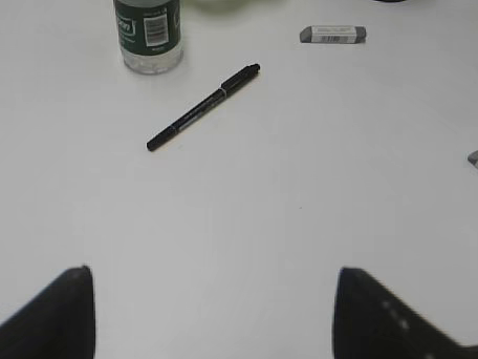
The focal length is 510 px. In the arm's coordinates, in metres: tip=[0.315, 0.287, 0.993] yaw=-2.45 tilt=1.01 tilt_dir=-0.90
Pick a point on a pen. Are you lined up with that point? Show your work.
Pen: at (248, 71)
Where the gripper would land if lowered straight down: below the image
Gap right in the image ≈ 0.045 m
Gap up in the image ≈ 0.321 m
Image right, in the arm's axes = (cos(yaw), sin(yaw)) = (cos(-2.45), sin(-2.45)) = (-0.770, -0.638)
Image up, in the arm's axes = (-sin(yaw), cos(yaw)) = (0.638, -0.770)
Move = gap right × image right + gap up × image up = 0.045 × (-0.770, -0.638) + 0.321 × (0.638, -0.770) = (0.170, -0.276) m
New position = tip + move = (0.315, 0.287) + (0.170, -0.276) = (0.485, 0.011) m
Distance to move = √(0.170² + (-0.276)²) = 0.324 m
Lined up (within 0.02 m)? 0.324 ≥ 0.02, so no
